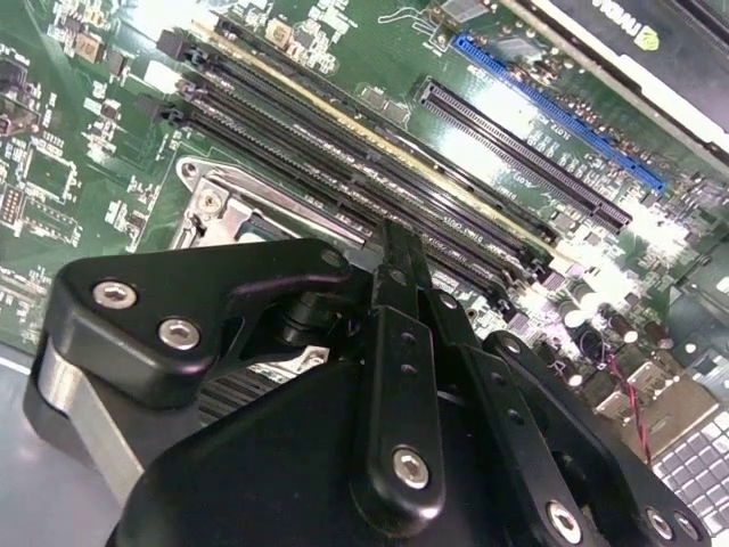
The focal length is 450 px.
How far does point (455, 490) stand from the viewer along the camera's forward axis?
7.1 cm

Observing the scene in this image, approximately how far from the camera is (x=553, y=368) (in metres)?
0.195

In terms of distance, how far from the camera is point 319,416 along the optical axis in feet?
0.239

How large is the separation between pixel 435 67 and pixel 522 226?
67 millimetres

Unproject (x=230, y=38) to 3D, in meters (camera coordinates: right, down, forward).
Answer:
(-0.040, -0.071, 0.137)

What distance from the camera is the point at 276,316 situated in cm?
10.6

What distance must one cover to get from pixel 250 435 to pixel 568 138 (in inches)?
5.96

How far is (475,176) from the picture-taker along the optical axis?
167mm

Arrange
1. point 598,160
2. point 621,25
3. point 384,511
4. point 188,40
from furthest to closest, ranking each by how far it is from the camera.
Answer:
1. point 598,160
2. point 188,40
3. point 621,25
4. point 384,511

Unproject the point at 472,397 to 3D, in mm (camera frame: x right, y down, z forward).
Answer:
(22, 25, 89)

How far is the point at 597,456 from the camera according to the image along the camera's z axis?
9.2 centimetres

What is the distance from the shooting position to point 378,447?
6.3 cm

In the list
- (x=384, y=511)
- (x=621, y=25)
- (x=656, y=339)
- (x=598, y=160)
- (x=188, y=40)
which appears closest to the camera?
(x=384, y=511)

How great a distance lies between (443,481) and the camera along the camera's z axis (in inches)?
2.50

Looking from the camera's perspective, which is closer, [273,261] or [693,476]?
[273,261]

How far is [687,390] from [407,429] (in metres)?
0.170

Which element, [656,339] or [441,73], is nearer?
[441,73]

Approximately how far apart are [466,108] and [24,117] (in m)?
0.157

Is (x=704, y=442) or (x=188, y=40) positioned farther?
(x=704, y=442)

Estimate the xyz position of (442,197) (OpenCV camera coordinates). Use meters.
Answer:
(0.030, -0.028, 0.170)

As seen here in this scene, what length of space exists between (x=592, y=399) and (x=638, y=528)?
13.8cm

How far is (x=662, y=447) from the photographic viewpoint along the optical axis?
0.179 m

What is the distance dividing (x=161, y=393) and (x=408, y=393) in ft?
0.129
